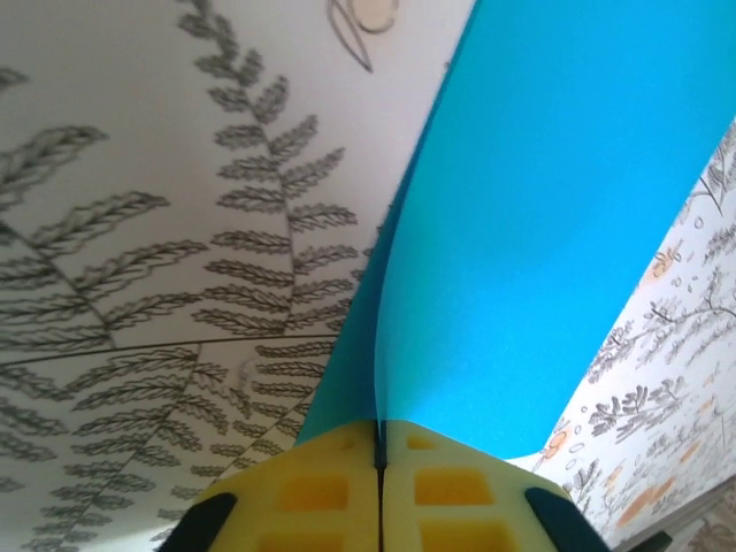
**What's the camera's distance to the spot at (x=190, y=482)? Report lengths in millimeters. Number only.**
79

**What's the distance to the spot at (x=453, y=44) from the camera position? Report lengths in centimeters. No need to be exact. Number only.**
7

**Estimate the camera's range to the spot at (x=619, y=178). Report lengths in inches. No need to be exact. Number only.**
4

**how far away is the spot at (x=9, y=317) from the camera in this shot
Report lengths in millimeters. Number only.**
52

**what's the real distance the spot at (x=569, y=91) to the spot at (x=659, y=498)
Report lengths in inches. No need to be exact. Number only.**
15

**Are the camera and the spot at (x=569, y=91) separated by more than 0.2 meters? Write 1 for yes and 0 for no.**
0

